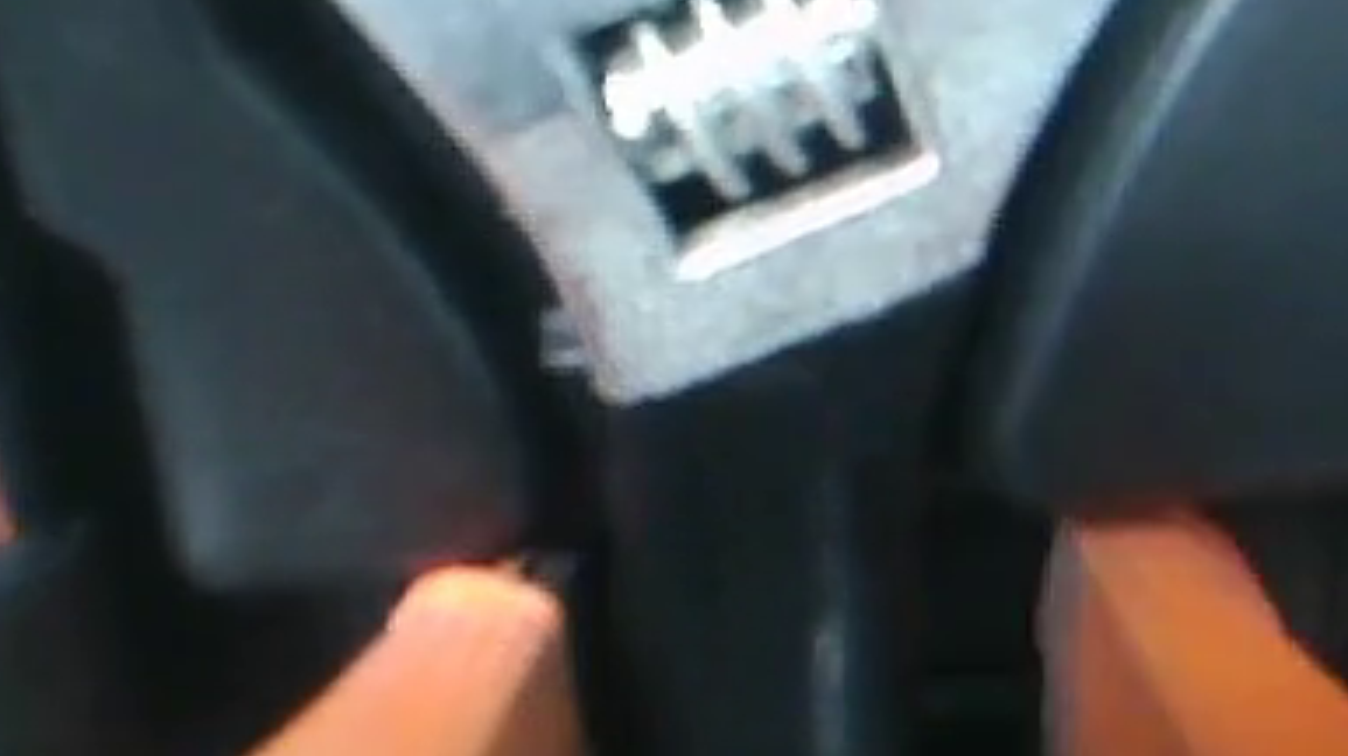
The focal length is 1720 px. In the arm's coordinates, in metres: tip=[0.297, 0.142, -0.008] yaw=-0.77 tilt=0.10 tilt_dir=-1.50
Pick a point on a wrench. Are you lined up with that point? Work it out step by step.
Wrench: pixel (775, 26)
Going straight down, the gripper lands at: (831, 625)
Error right in the image: about -0.006 m
Error up in the image: about 0.050 m
Image right, in the arm's axes = (cos(yaw), sin(yaw)) = (cos(-0.77), sin(-0.77)) = (0.718, -0.696)
Image up, in the arm's axes = (-sin(yaw), cos(yaw)) = (0.696, 0.718)
Move = error right * image right + error up * image up = -0.006 * (0.718, -0.696) + 0.050 * (0.696, 0.718) = (0.030, 0.040) m
Goal = tip + move = (0.297, 0.142) + (0.030, 0.040) = (0.327, 0.182) m
Length of the move = sqrt(0.030^2 + 0.040^2) = 0.050 m
Lined up (within 0.02 m)? 0.050 >= 0.02, so no
